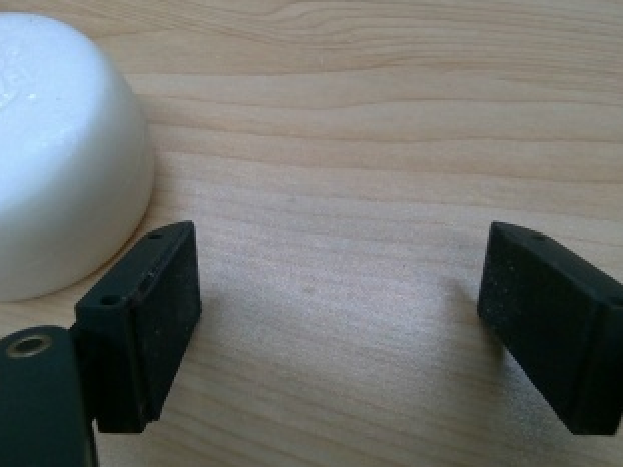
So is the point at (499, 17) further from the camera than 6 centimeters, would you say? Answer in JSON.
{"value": true}
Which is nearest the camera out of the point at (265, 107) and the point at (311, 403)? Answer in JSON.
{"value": "point at (311, 403)"}
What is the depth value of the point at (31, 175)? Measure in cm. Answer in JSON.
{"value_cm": 8.4}
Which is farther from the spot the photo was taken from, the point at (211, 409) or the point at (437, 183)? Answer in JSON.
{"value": "point at (437, 183)"}
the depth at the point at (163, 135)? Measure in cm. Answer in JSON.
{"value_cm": 13.1}
